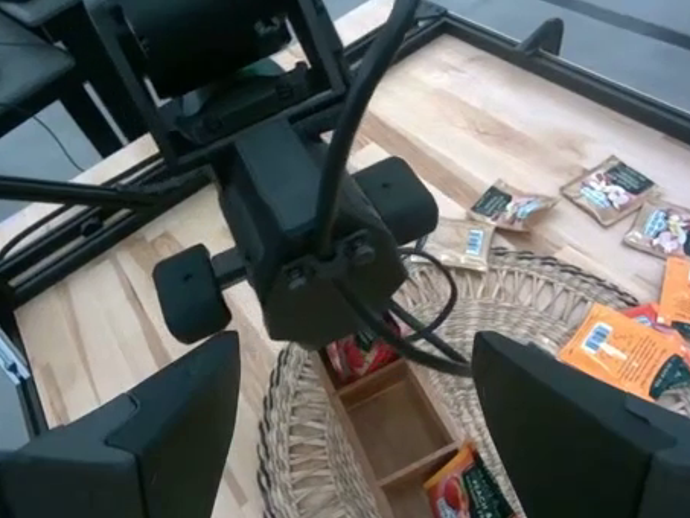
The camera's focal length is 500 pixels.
Tell me the distance from the viewpoint to point [320, 268]. Tell me briefly.
The depth is 0.171 m.
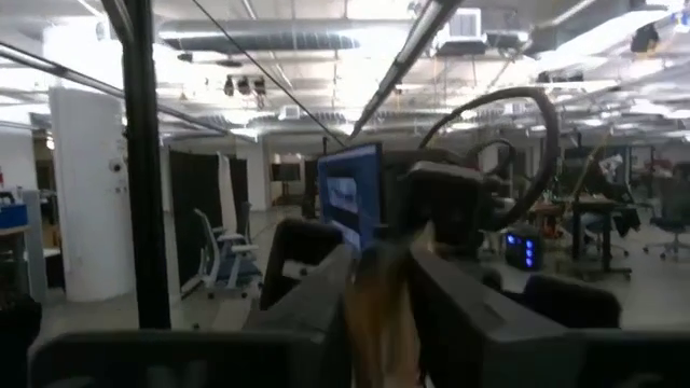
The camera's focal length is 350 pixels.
Tell me the distance from the viewpoint to point [380, 119]. Tell me briefly.
The depth is 4.906 m.
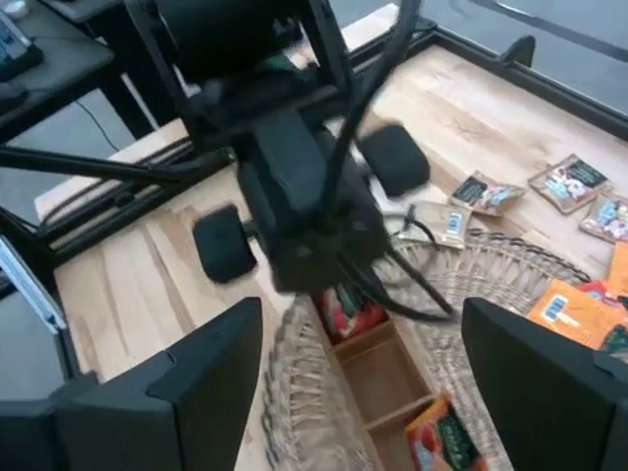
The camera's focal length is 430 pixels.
Tell me the distance from the viewpoint to point [620, 364]. Tell me briefly.
The depth is 0.067 m.
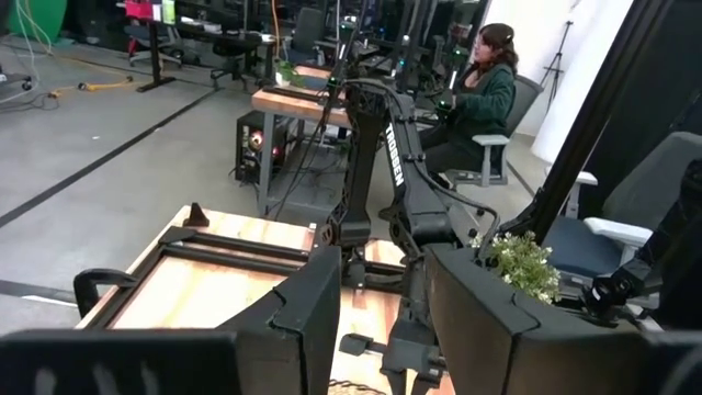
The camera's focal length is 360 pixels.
Tell me the distance from the viewpoint to point [189, 19]. Tell me briefly.
The depth is 4.268 m.
